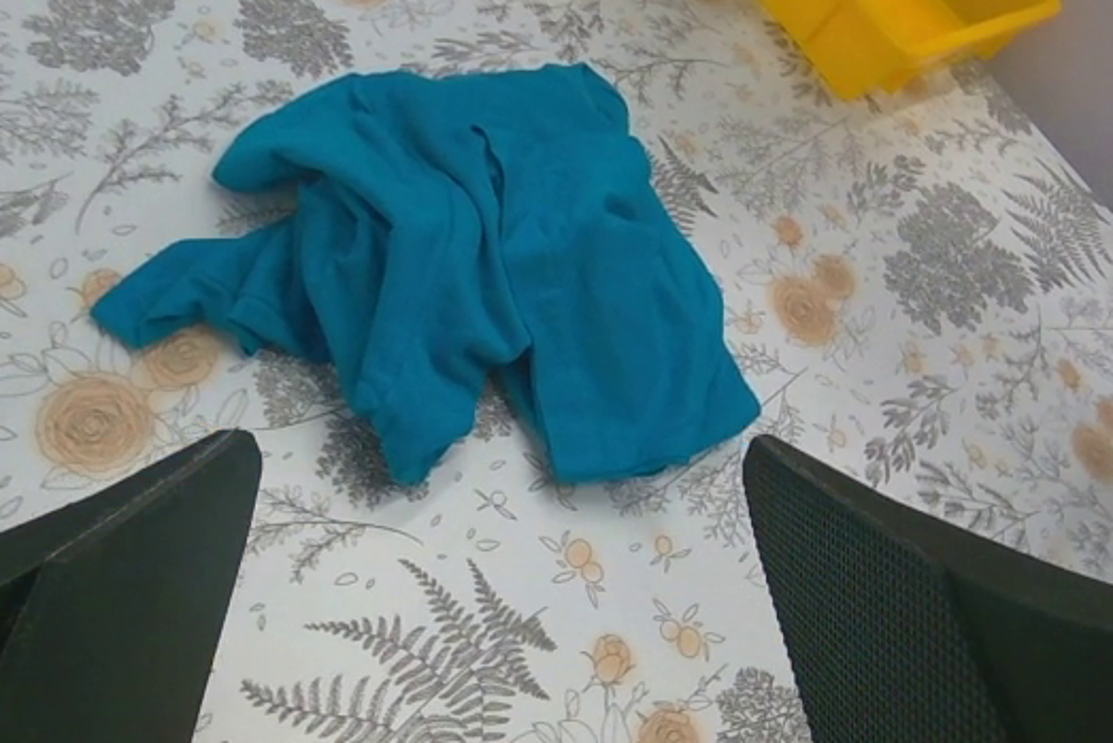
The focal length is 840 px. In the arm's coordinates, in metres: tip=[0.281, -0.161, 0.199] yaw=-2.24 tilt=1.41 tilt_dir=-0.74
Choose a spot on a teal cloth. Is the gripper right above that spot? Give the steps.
Teal cloth: at (479, 233)
Going straight down, the gripper lands at: (298, 637)
Offset right in the image: about 0.041 m
Offset up in the image: about 0.147 m
Image right, in the arm's axes = (cos(yaw), sin(yaw)) = (cos(-2.24), sin(-2.24)) = (-0.620, -0.784)
Image up, in the arm's axes = (-sin(yaw), cos(yaw)) = (0.784, -0.620)
Move = offset right * image right + offset up * image up = 0.041 * (-0.620, -0.784) + 0.147 * (0.784, -0.620) = (0.090, -0.123) m
New position = tip + move = (0.281, -0.161) + (0.090, -0.123) = (0.371, -0.284) m
Length of the move = sqrt(0.090^2 + (-0.123)^2) = 0.152 m
Lined up (within 0.02 m)? 0.152 >= 0.02, so no
